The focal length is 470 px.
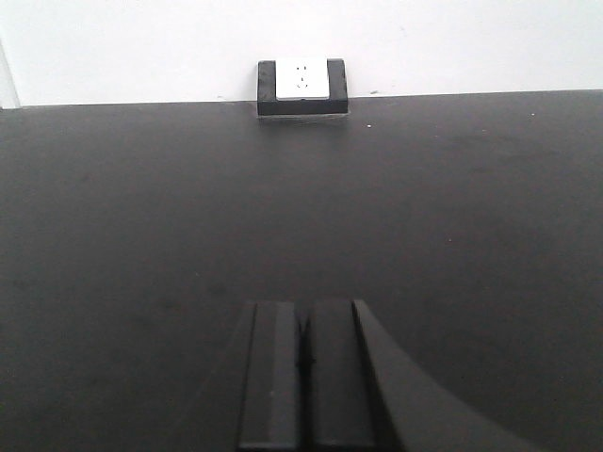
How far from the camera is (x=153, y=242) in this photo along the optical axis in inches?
17.01

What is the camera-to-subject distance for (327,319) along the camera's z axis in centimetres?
10.5

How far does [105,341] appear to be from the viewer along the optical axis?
12.76 inches

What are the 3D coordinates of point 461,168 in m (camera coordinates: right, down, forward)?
(0.192, -0.051, 0.559)

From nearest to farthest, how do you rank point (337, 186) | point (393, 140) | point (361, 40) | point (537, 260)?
point (537, 260) < point (337, 186) < point (393, 140) < point (361, 40)

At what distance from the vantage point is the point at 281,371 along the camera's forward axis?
8.6cm

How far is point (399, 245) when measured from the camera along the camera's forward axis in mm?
418

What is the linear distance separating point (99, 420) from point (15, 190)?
36.2 cm

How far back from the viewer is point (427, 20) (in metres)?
0.77

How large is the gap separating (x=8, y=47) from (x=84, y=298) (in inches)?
24.35

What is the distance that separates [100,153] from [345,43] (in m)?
0.43

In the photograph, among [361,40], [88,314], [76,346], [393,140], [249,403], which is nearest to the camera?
[249,403]

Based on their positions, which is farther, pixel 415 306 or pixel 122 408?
pixel 415 306

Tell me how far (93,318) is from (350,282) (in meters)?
0.20

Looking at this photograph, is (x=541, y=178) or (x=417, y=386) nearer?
(x=417, y=386)

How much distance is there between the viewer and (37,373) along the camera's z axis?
0.30m

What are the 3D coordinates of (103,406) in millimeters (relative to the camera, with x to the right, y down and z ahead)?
(-117, 116, 278)

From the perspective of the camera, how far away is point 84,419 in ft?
0.89

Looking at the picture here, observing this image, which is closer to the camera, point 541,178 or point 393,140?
point 541,178

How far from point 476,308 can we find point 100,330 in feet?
0.89

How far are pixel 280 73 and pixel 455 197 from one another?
1.300 ft

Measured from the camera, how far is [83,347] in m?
0.32

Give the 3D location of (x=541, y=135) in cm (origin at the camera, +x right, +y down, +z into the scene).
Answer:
(33.0, -10.4, 64.4)
